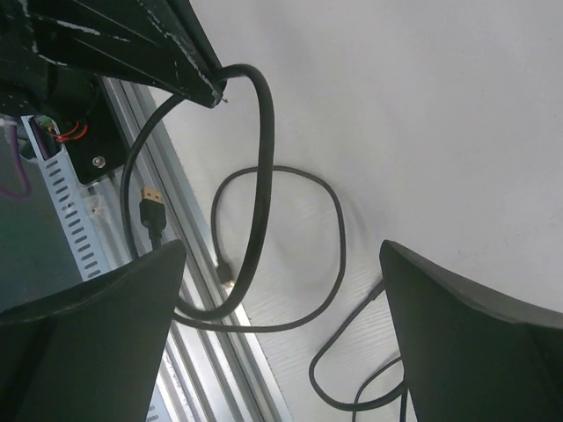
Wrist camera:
From where the picture was taken, point [318, 77] is about 365 mm away.
Point [330, 33] lies at roughly 365 mm from the camera.
Relative to the camera, point [18, 90] sits at a depth of 292 mm.
The camera sees point [342, 341] at a depth of 350 mm.
Ranking point [135, 214] and point [26, 377] by depth, the farther comes out as point [135, 214].
